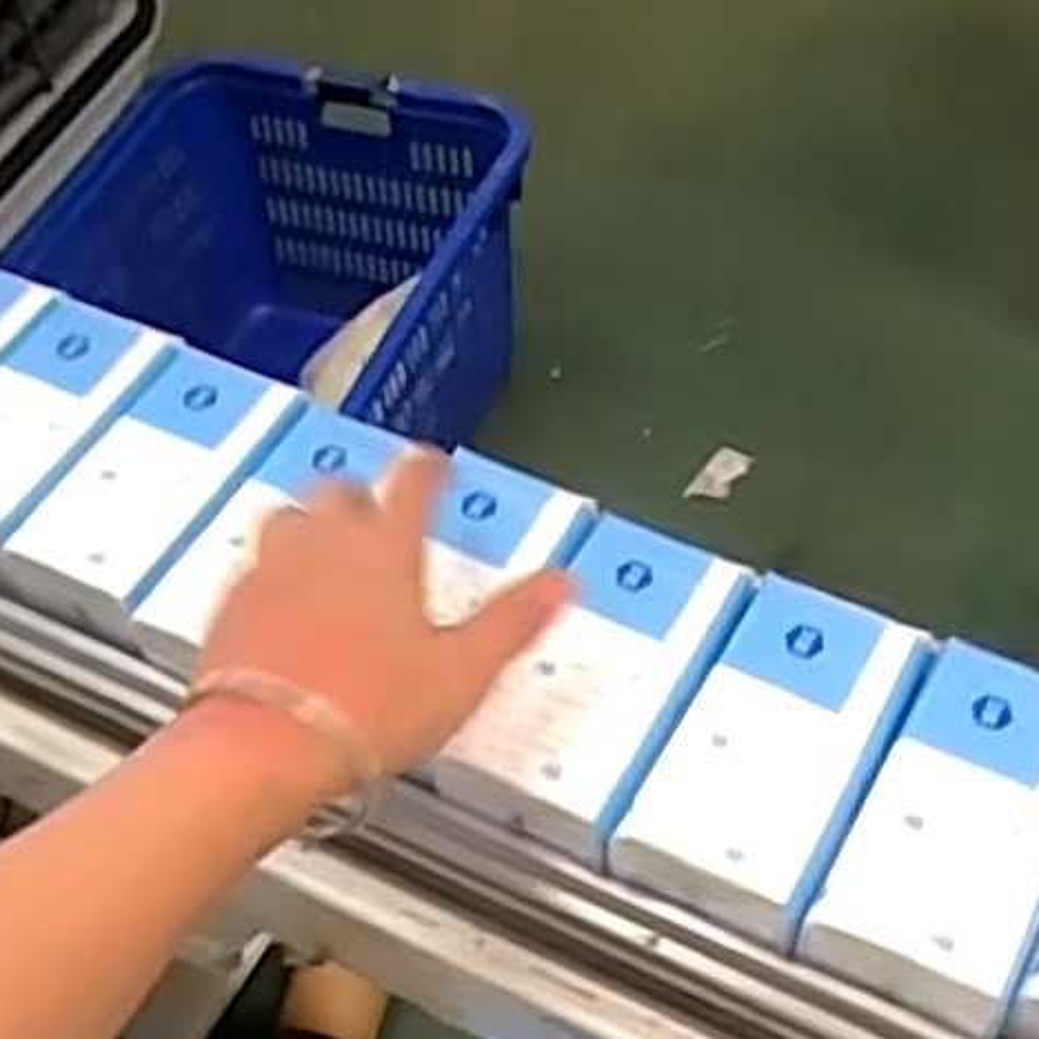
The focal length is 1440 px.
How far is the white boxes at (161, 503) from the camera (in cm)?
57.1
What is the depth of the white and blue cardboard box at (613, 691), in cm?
51.0
